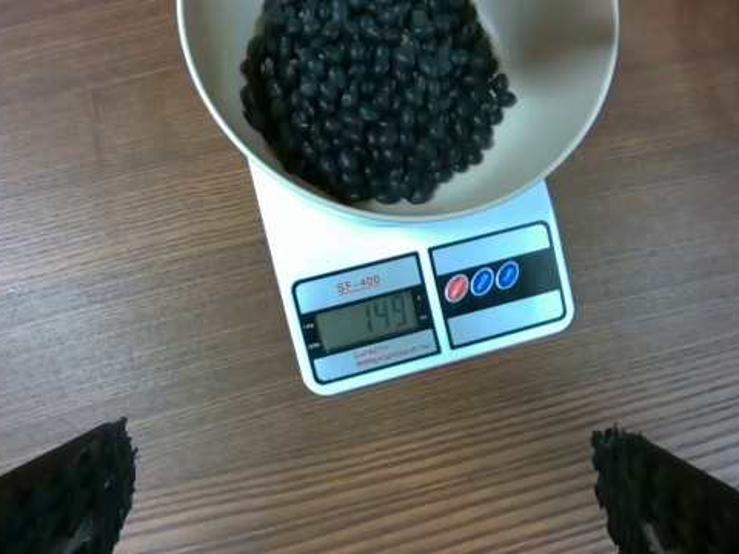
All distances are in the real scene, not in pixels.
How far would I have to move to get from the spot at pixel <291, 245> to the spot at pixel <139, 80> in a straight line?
~13.2 cm.
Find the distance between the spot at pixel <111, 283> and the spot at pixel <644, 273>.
~30.4 cm.
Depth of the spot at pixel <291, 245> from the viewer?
~25.6 cm.
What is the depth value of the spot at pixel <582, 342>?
~28.8 cm.
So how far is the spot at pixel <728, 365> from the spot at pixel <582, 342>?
~9.4 cm.
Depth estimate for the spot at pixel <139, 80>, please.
~28.1 cm.
